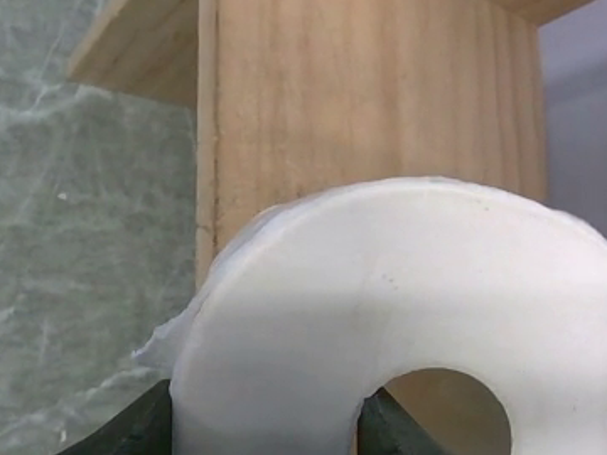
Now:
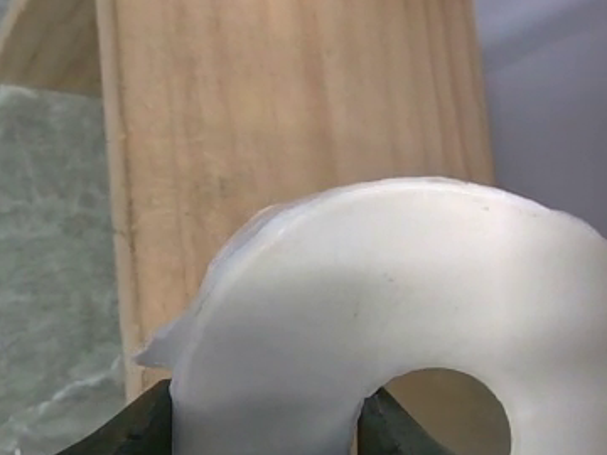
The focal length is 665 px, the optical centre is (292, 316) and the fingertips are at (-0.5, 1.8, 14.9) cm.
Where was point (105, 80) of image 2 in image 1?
[201, 86]
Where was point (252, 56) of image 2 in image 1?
[334, 75]
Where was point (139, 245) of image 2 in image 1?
[220, 240]
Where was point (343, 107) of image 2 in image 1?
[412, 128]
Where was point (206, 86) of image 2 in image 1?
[292, 99]
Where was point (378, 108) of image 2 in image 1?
[445, 132]
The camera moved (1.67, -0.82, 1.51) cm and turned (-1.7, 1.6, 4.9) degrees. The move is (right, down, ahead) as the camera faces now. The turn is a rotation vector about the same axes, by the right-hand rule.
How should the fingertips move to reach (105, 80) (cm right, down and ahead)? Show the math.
In image 1: (201, 86)
Lens distortion: small
With the camera's turn undone = (201, 86) rotated by (1.7, -1.6, -4.9) degrees = (160, 72)
Disparity in x = 160 - 105 = 55 px
Pixels from centre = 160 - 292 = -132 px
Depth = (focal length * move right - pixels from centre * move ahead) / disparity = (665 * 1.67 - (-132) * 1.51) / 55 = (1110.55 - (-199.32)) / 55 = 1309.87 / 55 = 23.8 cm
Right of the camera = (x - centre x) * depth / focal length = (105 - 292) * 23.8 / 665 = -6.7 cm
Down from the camera = (y - centre y) * depth / focal length = (80 - 316) * 23.8 / 665 = -8.4 cm
Offset = (right, down, depth) - fingertips = (-6.7, -8.4, 23.8) - (-0.5, 1.8, 14.9) = (-6.2, -10.2, 8.9) cm
Would closing now pinch that exact spot? no
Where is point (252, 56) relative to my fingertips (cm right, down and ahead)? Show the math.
In image 1: (334, 75)
Lens distortion: small
With the camera's turn undone = (334, 75) rotated by (1.7, -1.6, -4.9) degrees = (294, 51)
Disparity in x = 294 - 252 = 42 px
Pixels from centre = 294 - 292 = 2 px
Depth = (focal length * move right - pixels from centre * move ahead) / disparity = (665 * 1.67 - 2 * 1.51) / 42 = (1110.55 - 3.02) / 42 = 1107.53 / 42 = 26.4 cm
Right of the camera = (x - centre x) * depth / focal length = (252 - 292) * 26.4 / 665 = -1.6 cm
Down from the camera = (y - centre y) * depth / focal length = (56 - 316) * 26.4 / 665 = -10.3 cm
Offset = (right, down, depth) - fingertips = (-1.6, -10.3, 26.4) - (-0.5, 1.8, 14.9) = (-1.1, -12.1, 11.5) cm
Would closing now pinch that exact spot? no
